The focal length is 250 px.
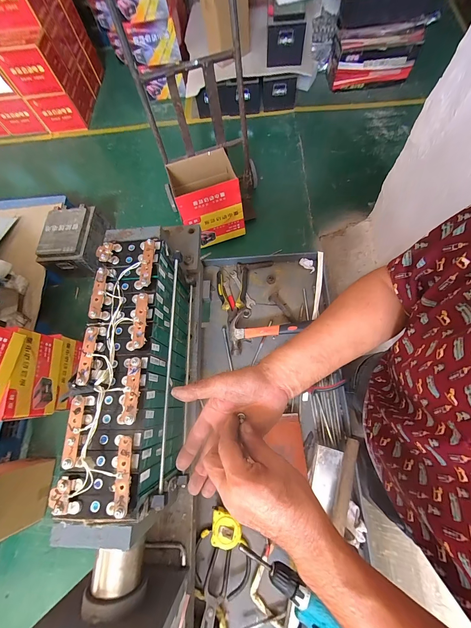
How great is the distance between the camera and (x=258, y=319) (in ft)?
2.532

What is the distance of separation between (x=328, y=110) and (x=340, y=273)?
64.66 inches

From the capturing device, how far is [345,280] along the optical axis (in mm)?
1466

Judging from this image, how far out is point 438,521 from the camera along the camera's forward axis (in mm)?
235

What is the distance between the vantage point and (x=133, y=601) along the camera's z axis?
1.335 feet

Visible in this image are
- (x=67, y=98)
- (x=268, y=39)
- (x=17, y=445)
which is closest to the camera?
(x=17, y=445)

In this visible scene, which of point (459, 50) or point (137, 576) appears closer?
point (137, 576)

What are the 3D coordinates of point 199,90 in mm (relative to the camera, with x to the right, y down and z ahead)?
(-235, -1460, 1652)

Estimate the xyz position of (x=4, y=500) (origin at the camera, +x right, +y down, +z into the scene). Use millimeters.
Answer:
(-961, 779, 1052)

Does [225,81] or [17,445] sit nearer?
[17,445]

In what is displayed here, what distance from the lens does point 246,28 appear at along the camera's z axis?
4.853ft

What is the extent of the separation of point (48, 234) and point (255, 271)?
4.539 ft

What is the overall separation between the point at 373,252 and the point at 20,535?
229.6 cm

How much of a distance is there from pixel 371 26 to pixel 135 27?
168.5cm

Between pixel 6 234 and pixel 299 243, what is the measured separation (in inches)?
76.12

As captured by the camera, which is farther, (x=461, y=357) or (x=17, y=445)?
(x=17, y=445)

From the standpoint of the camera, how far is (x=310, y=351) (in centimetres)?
33.5

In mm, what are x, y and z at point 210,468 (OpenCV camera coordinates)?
(-29, 175, 286)

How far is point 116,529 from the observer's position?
37.9 centimetres

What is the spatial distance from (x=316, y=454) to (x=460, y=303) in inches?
20.02

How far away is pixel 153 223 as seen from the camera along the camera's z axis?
6.161ft

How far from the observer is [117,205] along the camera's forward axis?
1.827 m

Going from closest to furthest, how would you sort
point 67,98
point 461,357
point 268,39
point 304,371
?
point 461,357, point 304,371, point 268,39, point 67,98
